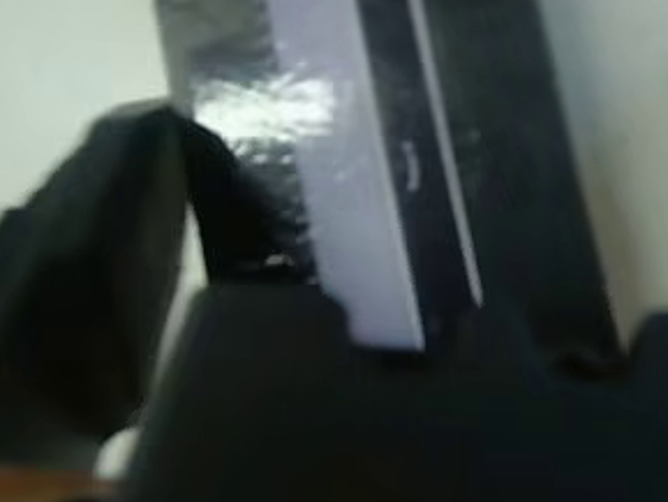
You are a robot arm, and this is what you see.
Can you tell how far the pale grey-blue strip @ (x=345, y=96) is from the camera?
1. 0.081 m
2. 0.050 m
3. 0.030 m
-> 1
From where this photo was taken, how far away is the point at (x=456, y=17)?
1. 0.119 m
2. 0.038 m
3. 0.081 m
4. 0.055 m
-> 3
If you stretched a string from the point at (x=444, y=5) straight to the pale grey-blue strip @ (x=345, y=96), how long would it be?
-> 0.017 m
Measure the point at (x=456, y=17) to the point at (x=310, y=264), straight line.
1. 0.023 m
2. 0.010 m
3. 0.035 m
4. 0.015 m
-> 3
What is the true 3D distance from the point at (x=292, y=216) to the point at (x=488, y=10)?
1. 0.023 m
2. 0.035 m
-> 2
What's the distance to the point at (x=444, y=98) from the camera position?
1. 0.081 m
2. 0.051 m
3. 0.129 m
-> 1
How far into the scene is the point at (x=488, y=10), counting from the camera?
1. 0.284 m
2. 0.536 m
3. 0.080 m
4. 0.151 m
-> 3
